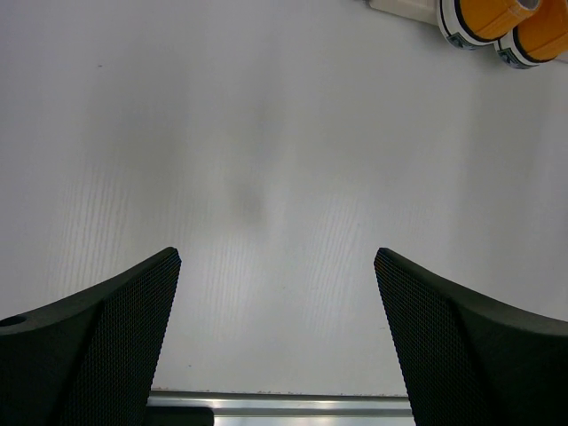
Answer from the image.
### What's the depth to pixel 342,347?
37.1 centimeters.

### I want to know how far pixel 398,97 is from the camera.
35.4 centimeters.

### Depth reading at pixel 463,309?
8.3 centimeters.

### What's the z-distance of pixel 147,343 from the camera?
11.2 centimeters.

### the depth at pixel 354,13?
33.4 centimeters.

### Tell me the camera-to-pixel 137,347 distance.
10.4 centimeters.

